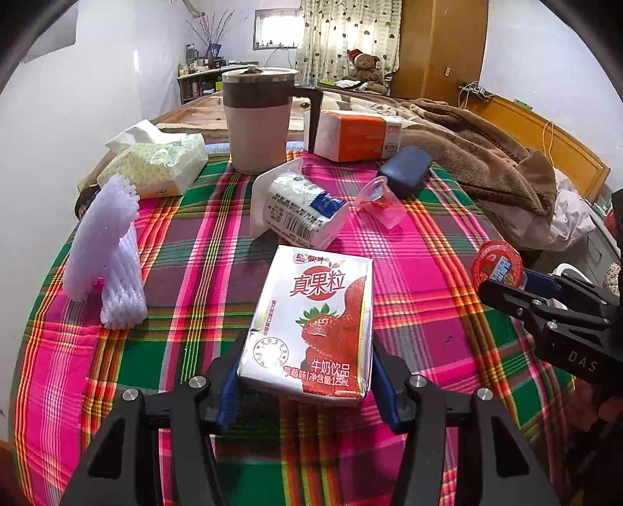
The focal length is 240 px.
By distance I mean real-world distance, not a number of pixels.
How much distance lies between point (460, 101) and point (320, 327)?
223.1 centimetres

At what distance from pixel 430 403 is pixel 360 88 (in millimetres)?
2530

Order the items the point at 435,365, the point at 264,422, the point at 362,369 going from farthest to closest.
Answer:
the point at 435,365
the point at 264,422
the point at 362,369

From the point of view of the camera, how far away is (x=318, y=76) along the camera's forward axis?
1.849m

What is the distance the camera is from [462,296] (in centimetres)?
17.6

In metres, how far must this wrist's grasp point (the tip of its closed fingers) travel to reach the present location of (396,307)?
0.074

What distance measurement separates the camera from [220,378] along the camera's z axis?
0.260ft

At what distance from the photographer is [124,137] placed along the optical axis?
8.23 inches

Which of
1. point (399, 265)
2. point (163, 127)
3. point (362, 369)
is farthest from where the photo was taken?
point (163, 127)

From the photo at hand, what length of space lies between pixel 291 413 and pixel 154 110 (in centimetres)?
220.0

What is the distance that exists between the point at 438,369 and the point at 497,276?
0.080 m

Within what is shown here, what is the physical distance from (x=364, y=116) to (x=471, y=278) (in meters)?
0.250

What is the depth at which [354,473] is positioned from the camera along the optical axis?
9.4cm

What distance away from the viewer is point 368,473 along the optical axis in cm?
9.4

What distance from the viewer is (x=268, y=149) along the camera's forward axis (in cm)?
26.4

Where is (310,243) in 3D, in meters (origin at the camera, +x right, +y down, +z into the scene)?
(0.001, -0.021, 0.173)

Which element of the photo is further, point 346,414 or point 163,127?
point 163,127

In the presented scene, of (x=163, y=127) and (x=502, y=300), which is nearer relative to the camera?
(x=502, y=300)

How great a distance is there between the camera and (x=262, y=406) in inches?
4.68

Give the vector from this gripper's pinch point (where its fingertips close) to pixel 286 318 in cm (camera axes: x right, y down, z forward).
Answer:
(-0.9, -1.5, -2.9)

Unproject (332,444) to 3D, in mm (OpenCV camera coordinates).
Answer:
(13, 94, 106)

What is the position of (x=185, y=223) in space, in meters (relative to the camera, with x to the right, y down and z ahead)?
(-0.123, -0.049, 0.213)

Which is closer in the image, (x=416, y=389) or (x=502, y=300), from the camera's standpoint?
(x=416, y=389)

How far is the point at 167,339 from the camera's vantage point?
0.138 metres

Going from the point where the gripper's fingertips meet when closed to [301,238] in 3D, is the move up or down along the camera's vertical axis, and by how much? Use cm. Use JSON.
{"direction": "up", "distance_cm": 6.0}

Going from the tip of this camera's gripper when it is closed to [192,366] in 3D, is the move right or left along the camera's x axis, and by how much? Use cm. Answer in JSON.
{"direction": "left", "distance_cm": 7.3}

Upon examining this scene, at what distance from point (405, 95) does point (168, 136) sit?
2.360 meters
